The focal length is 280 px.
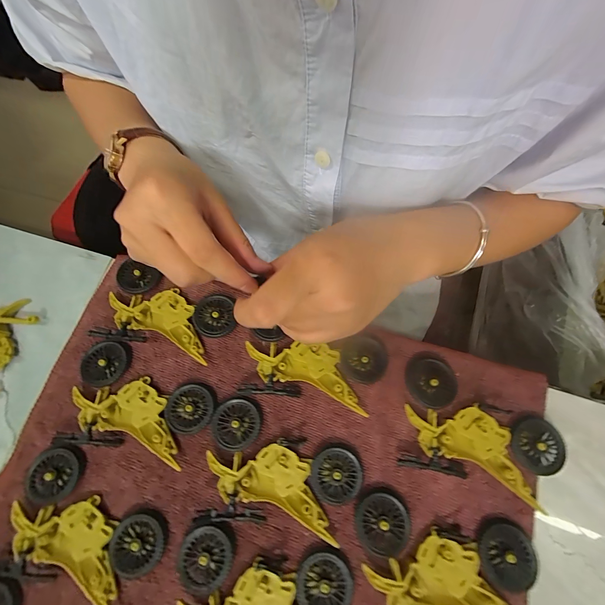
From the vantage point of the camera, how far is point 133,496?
21.2 centimetres

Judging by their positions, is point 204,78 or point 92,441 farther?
point 92,441

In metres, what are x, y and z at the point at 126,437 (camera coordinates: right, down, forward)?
(-0.140, 0.108, 0.225)

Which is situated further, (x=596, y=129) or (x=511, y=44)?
(x=596, y=129)

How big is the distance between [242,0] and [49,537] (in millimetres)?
357

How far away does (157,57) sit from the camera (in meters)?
0.176

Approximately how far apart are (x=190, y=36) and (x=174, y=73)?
3.0cm

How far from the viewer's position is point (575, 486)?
206mm

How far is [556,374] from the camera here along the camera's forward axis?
0.325m

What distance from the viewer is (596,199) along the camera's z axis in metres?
0.194

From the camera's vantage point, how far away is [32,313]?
0.266 metres

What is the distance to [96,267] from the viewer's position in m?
0.280

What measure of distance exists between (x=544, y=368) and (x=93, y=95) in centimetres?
55.8

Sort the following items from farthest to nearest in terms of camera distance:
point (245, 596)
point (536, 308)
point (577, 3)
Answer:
point (536, 308) > point (245, 596) > point (577, 3)

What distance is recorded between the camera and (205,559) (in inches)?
7.43

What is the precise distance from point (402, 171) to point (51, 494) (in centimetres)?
33.8

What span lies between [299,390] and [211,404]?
71 millimetres

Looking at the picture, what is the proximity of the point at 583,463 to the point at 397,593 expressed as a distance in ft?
0.548

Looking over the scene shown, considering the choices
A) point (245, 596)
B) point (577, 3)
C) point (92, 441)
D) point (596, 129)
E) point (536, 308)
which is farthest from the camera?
point (536, 308)

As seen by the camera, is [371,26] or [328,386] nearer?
[371,26]

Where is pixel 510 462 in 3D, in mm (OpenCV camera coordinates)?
(147, 113, 199)

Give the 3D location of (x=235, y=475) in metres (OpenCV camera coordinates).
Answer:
(-0.049, 0.127, 0.206)

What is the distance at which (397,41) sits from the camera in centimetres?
13.6
